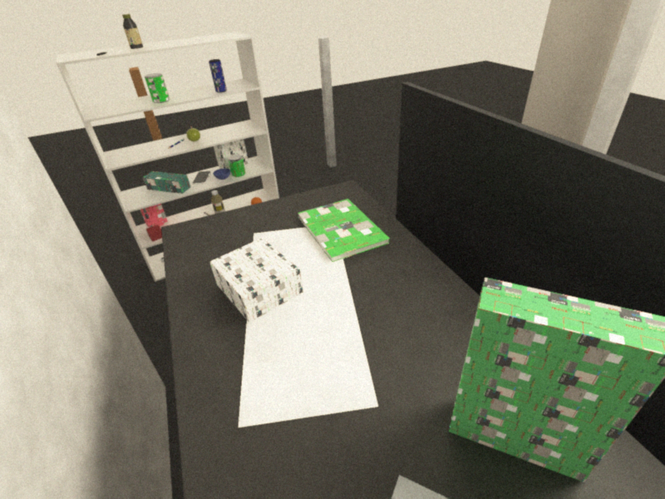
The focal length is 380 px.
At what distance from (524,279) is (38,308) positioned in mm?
1054

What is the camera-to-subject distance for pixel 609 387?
0.409m

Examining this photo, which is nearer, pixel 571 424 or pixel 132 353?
pixel 571 424

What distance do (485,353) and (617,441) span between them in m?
0.299

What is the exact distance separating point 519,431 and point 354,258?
52.8 cm

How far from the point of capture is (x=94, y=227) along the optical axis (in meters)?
2.518

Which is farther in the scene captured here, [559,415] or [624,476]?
[624,476]

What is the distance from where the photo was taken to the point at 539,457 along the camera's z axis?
526 millimetres

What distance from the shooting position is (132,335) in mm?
1259

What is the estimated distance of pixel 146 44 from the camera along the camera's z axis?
1.655 meters

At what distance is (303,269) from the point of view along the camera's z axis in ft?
3.020

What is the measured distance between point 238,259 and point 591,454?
69.9 centimetres

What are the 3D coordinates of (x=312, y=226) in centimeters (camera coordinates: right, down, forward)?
(-5.6, -6.3, 104.6)

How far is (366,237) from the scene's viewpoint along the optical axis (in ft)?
3.241

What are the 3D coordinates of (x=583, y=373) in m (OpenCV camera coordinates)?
(0.275, 0.135, 0.413)

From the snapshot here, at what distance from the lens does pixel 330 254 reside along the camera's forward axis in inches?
36.88

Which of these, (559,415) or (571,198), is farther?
(571,198)
